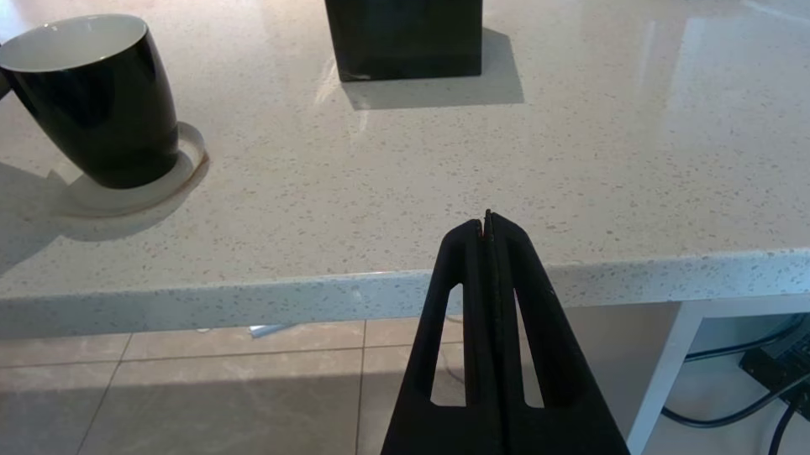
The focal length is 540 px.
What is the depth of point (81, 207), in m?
0.361
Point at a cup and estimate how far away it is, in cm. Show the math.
Location: (97, 104)
Edge pixels: (64, 19), (123, 189)
Apparent span = sqrt((123 - 64)**2 + (189 - 19)**2) = 180 px
Actual span ~ 11.9 cm
Depth = focal length * actual span / apparent span = 540 * 11.9 / 180 = 35.7 cm
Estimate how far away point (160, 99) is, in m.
0.355
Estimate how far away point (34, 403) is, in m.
1.149
